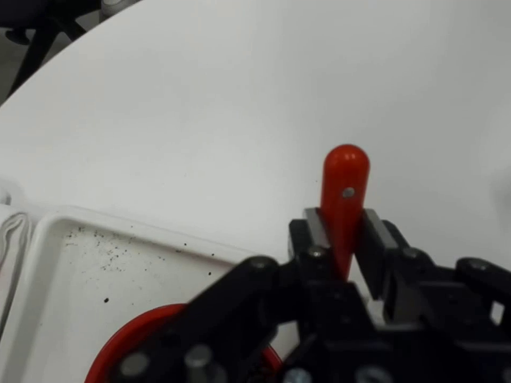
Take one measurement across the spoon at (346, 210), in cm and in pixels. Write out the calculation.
True span ~ 1.7 cm
Endpoints: (320, 206), (361, 213)
Span in the image = sqrt((361 - 320)**2 + (213 - 206)**2) = 42 px
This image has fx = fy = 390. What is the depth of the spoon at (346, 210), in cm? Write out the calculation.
Depth = focal length * true span / span in the image = 390 * 1.7 / 42 = 15.8 cm
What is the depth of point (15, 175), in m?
0.405
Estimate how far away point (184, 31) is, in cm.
39.5
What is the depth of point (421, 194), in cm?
31.8
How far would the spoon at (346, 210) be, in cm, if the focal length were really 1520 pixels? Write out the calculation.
Depth = focal length * true span / span in the image = 1520 * 1.7 / 42 = 61.5 cm
